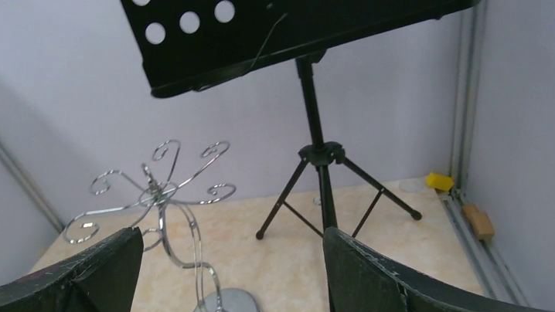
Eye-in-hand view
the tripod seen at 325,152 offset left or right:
Right by 14.1cm.
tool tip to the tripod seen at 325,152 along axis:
29.6cm.
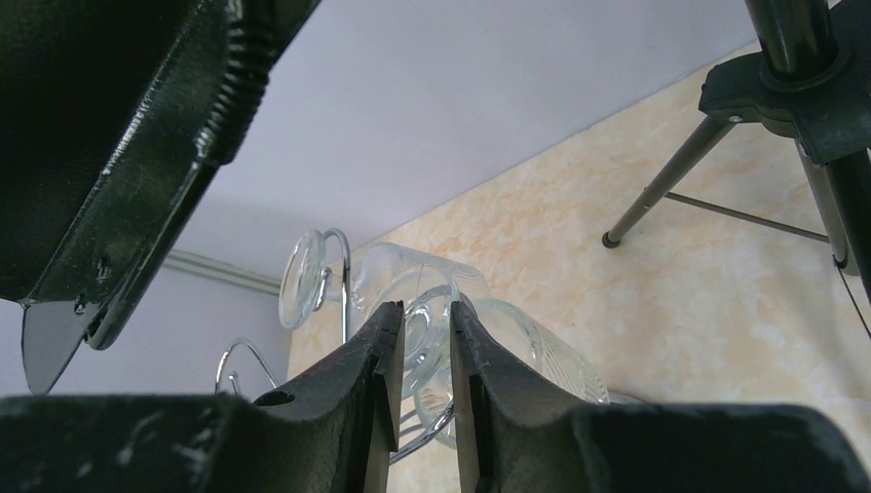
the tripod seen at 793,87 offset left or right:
Right by 13.7cm.
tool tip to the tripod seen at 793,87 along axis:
7.0cm.
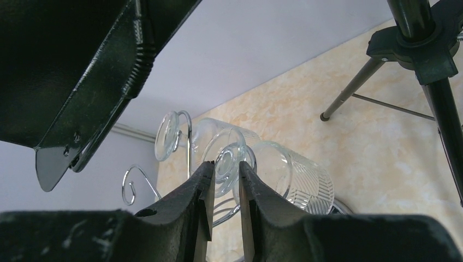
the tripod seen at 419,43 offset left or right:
Right by 13.9cm.
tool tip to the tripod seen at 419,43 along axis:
7.6cm.
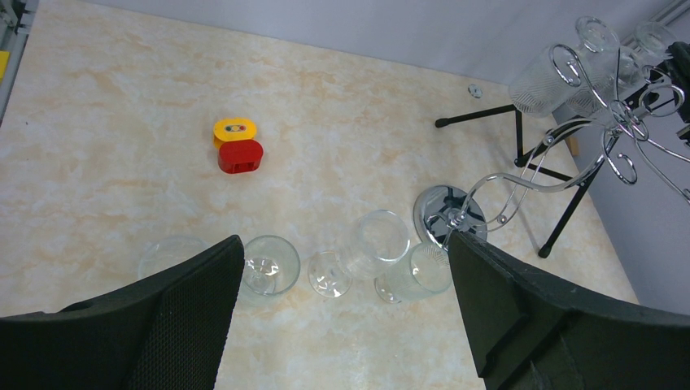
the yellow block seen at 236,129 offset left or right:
Left by 17.3cm.
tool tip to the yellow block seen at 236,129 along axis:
33.4cm.
